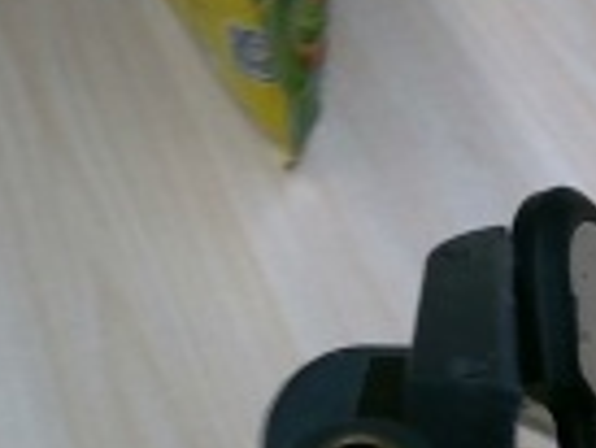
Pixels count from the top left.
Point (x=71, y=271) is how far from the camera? It's about 26.5 cm away.
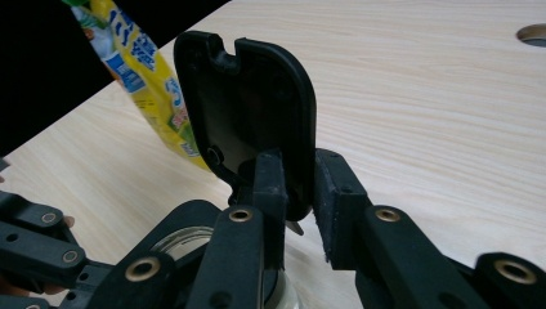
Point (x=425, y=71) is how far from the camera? It's about 30.5 cm away.
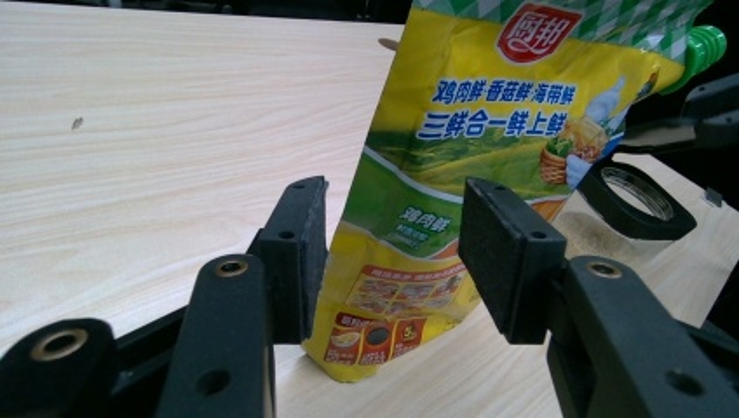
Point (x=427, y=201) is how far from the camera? It's about 12.3 cm away.
